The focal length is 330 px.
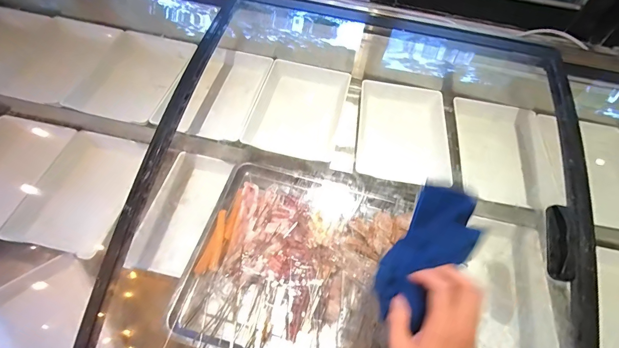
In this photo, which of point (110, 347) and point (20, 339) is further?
point (20, 339)

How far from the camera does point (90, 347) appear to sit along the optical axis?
0.487 metres

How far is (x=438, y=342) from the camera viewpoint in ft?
1.100

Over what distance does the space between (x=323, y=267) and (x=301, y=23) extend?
0.564 meters

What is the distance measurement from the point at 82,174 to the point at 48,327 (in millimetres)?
365

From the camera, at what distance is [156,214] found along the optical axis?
72.4cm

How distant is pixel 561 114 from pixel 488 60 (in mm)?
219

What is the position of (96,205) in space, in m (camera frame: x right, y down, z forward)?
(-0.509, 0.075, 0.798)

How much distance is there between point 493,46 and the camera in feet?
2.473

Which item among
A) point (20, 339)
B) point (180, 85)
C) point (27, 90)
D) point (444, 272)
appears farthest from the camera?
point (27, 90)

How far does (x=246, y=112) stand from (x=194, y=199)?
0.789 feet

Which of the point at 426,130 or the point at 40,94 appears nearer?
the point at 426,130

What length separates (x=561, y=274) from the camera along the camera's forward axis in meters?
0.490

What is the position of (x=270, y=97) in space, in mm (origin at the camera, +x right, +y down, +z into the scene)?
(-97, -187, 822)

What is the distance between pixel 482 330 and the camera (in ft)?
2.220

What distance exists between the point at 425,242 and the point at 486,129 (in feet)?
1.723

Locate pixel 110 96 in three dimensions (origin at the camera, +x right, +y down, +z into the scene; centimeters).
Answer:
(-48.7, -18.9, 81.5)

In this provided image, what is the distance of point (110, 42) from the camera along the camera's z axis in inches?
32.28

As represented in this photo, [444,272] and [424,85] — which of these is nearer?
[444,272]

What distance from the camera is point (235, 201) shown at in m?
0.707

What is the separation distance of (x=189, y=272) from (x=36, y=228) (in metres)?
0.364

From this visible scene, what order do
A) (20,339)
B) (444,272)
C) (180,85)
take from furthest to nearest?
(20,339), (180,85), (444,272)

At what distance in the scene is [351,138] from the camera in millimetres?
780
